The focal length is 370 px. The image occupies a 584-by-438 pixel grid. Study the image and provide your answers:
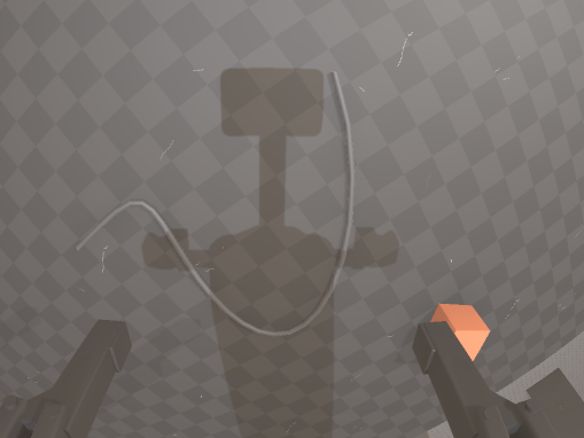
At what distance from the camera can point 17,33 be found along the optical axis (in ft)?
0.542

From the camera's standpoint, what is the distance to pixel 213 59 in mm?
189

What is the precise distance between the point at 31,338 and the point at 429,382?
0.368 metres

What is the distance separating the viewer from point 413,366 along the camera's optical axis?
29.8cm

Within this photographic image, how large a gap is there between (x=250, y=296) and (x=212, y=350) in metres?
0.061

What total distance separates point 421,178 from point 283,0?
5.37 inches

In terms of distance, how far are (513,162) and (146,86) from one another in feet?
0.802

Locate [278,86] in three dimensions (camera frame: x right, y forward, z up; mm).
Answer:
(-7, 199, 75)

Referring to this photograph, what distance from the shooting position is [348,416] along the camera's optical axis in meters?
0.320

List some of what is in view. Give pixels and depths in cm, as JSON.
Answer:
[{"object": "block", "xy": [464, 326], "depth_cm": 24.7}]

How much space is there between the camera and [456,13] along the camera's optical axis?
0.613 feet

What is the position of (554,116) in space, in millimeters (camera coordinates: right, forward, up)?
(192, 217, 76)

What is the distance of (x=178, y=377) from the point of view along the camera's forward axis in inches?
11.09

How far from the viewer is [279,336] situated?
0.270m

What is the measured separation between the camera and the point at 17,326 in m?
0.250
